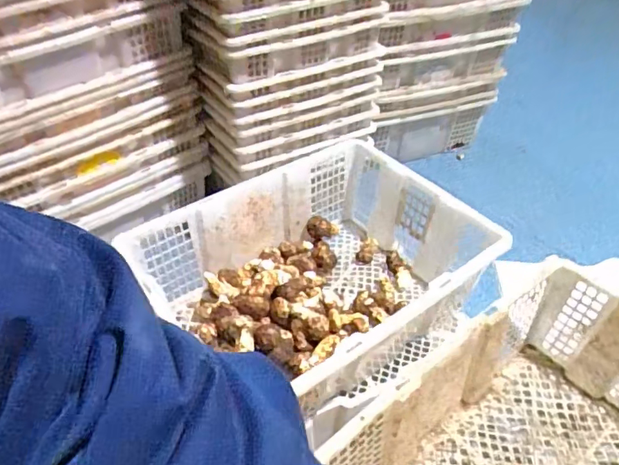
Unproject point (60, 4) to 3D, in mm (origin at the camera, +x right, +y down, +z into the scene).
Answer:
(-388, -355, 799)

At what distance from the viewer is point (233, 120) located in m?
0.995

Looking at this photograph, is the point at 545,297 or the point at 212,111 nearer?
the point at 545,297

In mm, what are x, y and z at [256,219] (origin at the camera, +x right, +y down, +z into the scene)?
(-90, -21, 861)

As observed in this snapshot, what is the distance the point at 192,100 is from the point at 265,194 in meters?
0.345

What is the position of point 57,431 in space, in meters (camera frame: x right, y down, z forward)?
(-0.121, 0.096, 0.238)

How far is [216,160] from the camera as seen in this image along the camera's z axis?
3.747ft

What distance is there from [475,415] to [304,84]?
2.192 ft

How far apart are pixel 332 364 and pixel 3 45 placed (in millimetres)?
690

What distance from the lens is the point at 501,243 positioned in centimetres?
70.5

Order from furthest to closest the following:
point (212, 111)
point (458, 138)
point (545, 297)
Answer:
point (458, 138) > point (212, 111) > point (545, 297)

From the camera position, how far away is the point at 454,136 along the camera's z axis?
141.9cm

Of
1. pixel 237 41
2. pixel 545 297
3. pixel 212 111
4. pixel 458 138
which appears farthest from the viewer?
pixel 458 138

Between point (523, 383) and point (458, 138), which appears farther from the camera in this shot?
point (458, 138)

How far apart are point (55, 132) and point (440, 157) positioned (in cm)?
99.5

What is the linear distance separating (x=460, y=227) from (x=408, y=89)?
0.591 metres

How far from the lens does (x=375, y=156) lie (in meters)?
0.900

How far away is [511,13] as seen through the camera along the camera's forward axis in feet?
3.767

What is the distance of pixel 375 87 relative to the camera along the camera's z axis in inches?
42.62

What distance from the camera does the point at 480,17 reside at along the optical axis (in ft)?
3.751

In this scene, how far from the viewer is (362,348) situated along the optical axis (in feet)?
1.918

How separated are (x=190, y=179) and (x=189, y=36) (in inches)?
11.46

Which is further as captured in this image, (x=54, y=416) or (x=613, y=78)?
(x=613, y=78)
